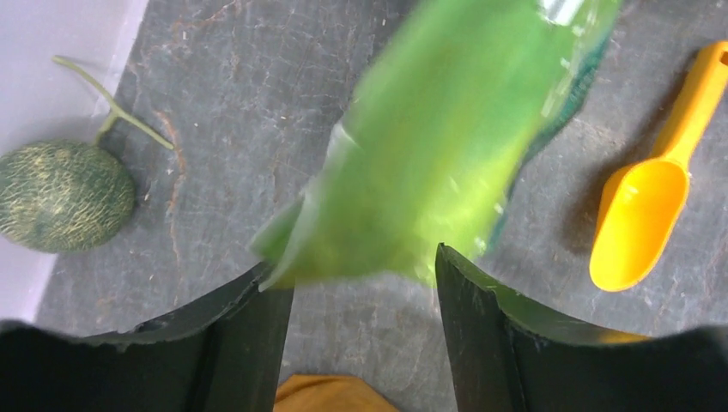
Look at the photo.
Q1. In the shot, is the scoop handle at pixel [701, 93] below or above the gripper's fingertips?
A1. Above.

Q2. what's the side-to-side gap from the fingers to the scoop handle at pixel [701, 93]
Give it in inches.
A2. Right by 11.1 in.

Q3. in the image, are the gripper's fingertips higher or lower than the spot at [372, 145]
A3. Lower.

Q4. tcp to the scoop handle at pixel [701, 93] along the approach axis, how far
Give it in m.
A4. 0.188 m.

